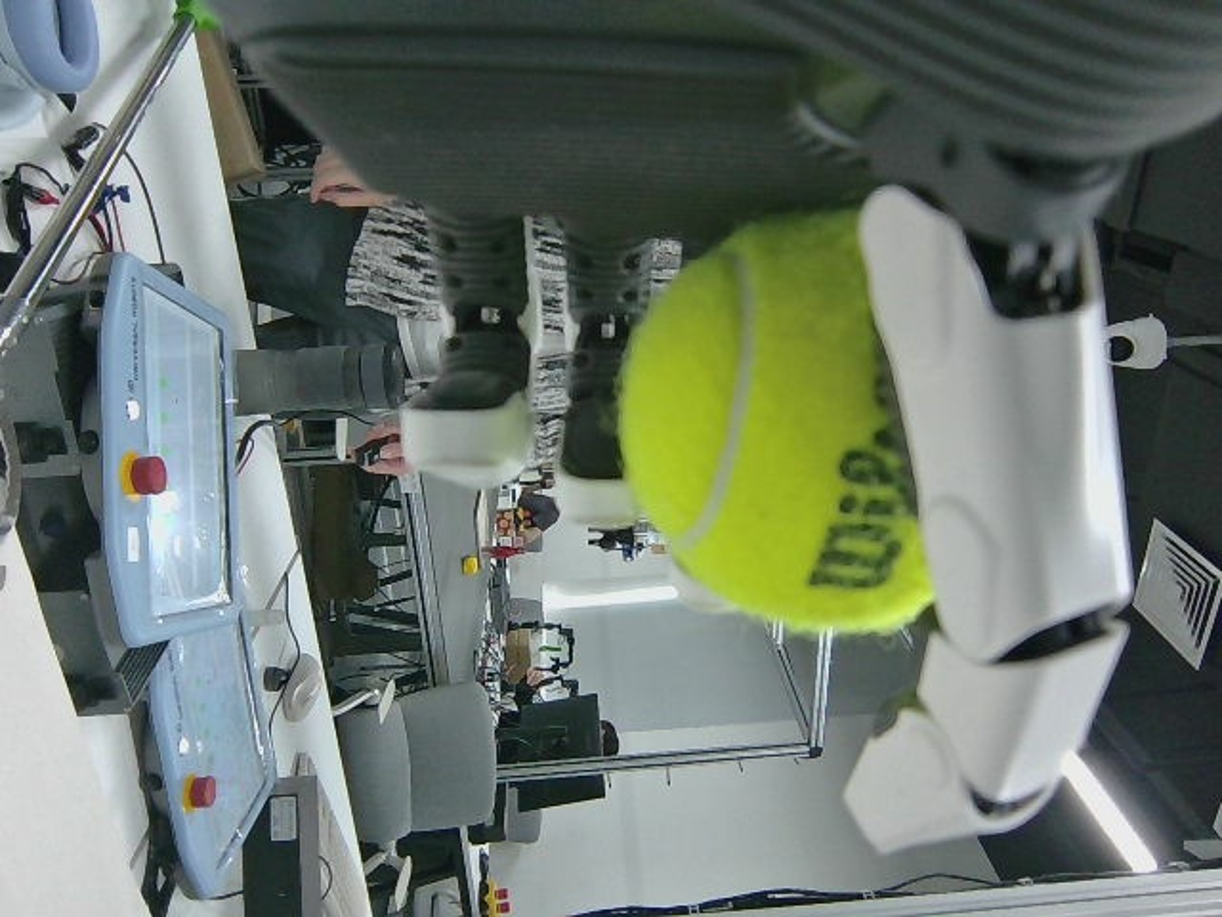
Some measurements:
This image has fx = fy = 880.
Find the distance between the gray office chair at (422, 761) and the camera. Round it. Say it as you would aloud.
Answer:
One hundred two inches.
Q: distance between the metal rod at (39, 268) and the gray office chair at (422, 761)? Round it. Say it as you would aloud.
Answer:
Eighty-eight inches.
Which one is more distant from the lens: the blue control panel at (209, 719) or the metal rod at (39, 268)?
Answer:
The blue control panel.
